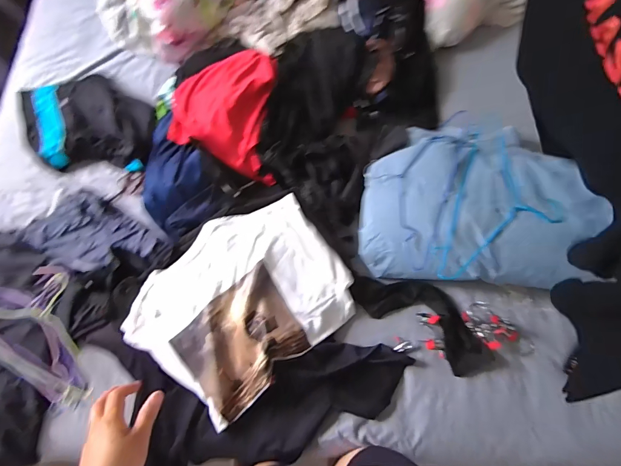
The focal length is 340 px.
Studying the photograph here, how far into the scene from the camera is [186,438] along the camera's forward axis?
764 millimetres

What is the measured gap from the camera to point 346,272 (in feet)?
2.677

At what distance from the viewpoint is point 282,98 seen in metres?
0.927

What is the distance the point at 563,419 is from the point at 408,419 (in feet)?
1.147

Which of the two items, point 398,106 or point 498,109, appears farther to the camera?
point 498,109

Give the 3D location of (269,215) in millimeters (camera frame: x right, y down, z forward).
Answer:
(-103, -43, 847)

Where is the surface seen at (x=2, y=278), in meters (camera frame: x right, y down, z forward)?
(-0.795, 0.118, 0.882)

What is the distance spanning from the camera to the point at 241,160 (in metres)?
0.887

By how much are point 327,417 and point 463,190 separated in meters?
0.600

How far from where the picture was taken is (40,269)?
866 mm

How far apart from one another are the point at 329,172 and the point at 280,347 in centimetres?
43.3

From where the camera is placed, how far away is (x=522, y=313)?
33.40 inches

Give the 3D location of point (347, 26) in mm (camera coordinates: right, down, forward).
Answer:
(107, -604, 1000)

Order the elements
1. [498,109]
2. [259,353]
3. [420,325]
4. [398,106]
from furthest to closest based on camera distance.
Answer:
[498,109], [398,106], [420,325], [259,353]

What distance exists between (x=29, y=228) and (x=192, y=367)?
60.2cm

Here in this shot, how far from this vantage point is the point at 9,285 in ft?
2.860

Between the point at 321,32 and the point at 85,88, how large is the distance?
0.735 meters

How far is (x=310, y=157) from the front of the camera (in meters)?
0.870

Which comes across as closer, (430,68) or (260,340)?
(260,340)

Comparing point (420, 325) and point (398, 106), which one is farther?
point (398, 106)

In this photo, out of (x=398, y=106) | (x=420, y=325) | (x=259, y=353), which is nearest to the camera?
(x=259, y=353)

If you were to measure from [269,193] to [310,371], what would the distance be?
0.443 meters

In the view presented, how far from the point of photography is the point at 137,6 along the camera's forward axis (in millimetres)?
1005
